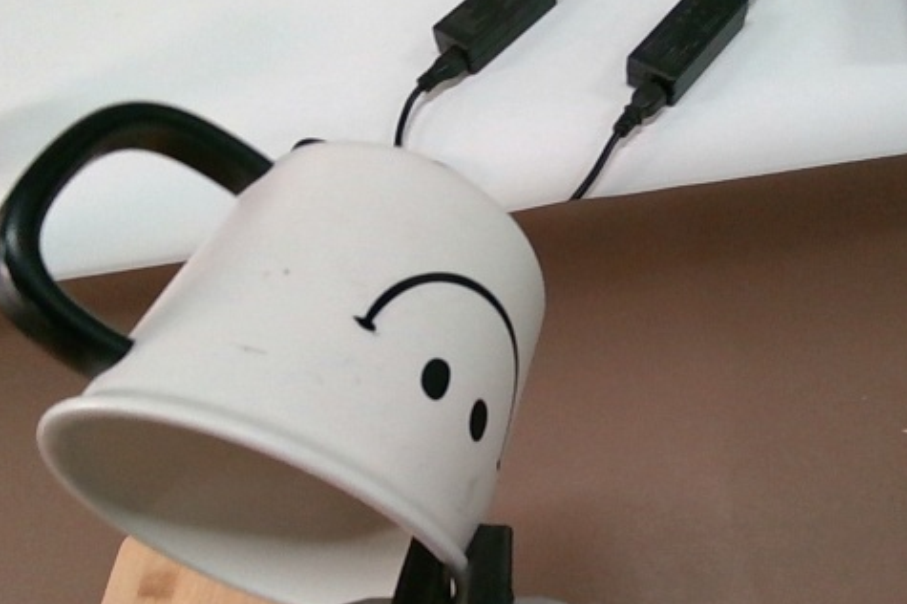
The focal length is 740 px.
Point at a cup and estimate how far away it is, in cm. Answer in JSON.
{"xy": [302, 411], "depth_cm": 12.0}
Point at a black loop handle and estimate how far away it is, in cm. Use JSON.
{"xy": [21, 283], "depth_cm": 12.6}
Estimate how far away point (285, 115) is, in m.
0.621
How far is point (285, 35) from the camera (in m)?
0.667
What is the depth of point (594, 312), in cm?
49.2
